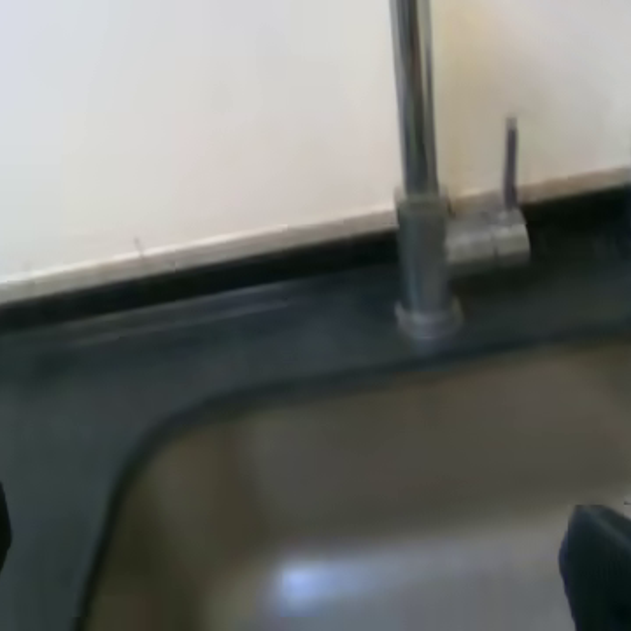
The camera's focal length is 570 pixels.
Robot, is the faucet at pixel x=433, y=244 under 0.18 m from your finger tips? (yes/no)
no

